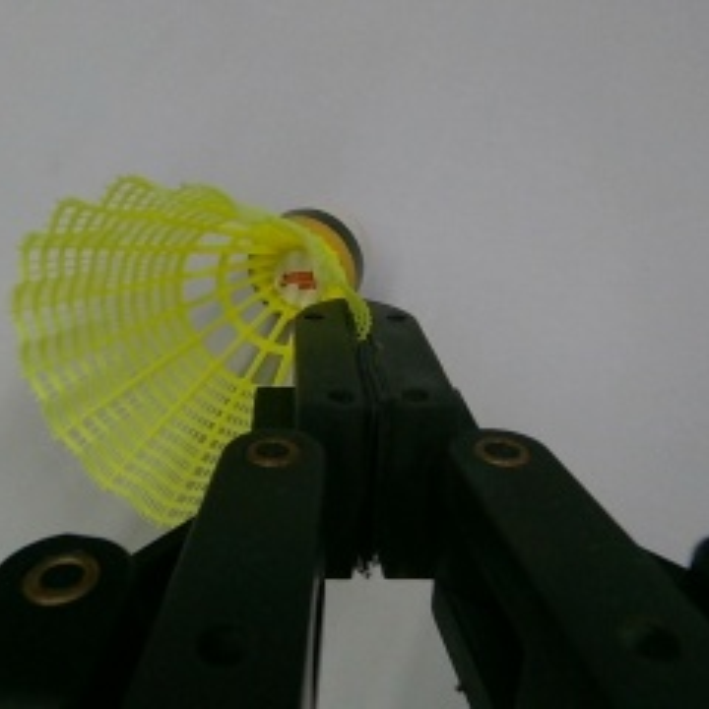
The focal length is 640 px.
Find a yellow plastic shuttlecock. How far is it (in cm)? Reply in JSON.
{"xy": [169, 276], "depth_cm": 15.1}
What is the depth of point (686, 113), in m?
0.189
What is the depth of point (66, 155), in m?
0.183
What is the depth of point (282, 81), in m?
0.194
